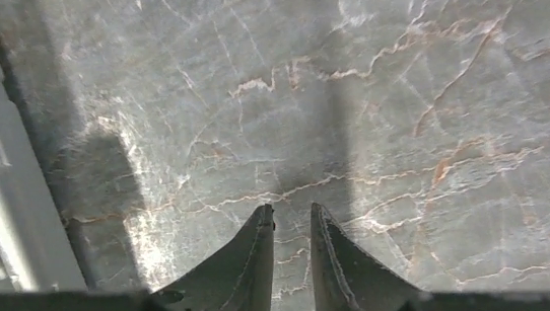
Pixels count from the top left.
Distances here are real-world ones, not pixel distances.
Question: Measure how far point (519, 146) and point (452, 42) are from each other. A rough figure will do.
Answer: approx. 2 inches

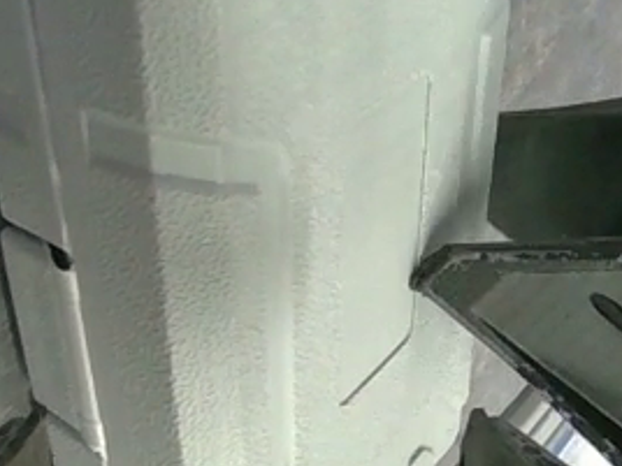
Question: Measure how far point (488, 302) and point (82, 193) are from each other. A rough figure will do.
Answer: approx. 4 inches

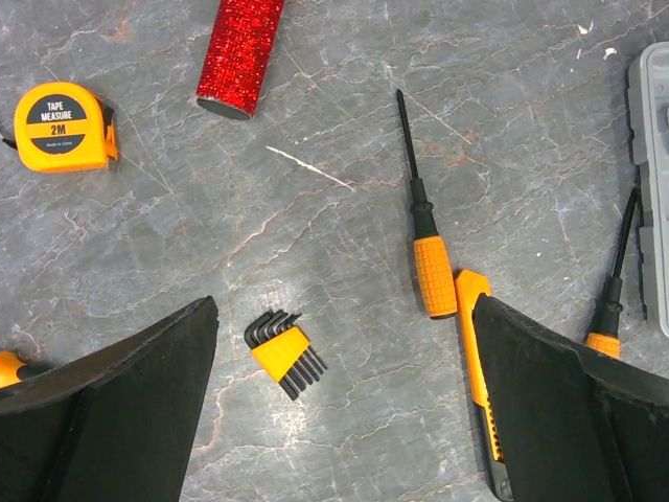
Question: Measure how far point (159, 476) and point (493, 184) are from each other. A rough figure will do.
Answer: approx. 11 inches

